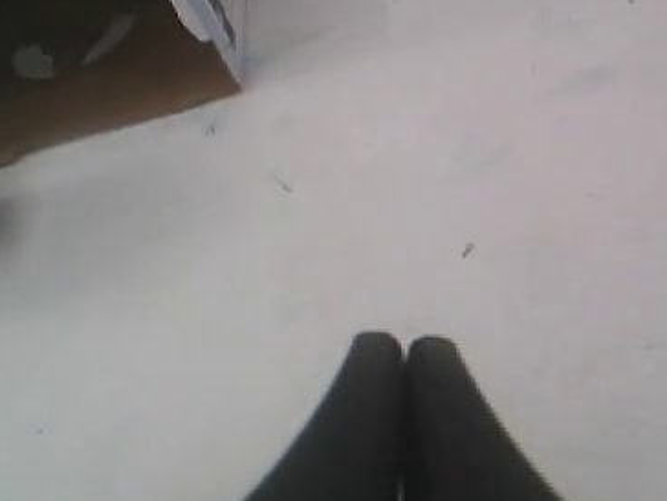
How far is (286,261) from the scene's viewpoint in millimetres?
399

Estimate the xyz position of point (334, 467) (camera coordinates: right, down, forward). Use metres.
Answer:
(0.000, 0.020, 0.086)

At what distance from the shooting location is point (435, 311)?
356mm

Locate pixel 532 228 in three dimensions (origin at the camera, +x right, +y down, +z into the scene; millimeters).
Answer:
(81, -9, 365)

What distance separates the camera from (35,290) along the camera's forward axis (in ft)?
1.449

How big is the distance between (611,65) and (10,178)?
0.324 metres

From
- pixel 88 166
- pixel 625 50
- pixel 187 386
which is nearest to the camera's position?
pixel 187 386

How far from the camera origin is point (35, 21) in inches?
24.13

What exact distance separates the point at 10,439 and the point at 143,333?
0.065 m

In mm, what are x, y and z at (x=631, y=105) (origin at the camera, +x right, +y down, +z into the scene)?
(132, -64, 389)

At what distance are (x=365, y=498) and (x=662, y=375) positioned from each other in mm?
252

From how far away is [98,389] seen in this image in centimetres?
38.9

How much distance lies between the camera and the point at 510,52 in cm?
43.8

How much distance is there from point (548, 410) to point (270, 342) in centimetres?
11.8

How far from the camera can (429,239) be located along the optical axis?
380 millimetres

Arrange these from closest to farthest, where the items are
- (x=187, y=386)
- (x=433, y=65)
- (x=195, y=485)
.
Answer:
(x=195, y=485) < (x=187, y=386) < (x=433, y=65)

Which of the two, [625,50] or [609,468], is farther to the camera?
[625,50]

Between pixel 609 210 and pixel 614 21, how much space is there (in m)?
0.122

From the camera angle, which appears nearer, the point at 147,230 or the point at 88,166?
the point at 147,230

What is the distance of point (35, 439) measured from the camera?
38.3cm

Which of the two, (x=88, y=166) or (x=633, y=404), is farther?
(x=88, y=166)

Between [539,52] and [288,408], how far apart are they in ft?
0.692

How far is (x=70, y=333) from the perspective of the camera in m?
0.415
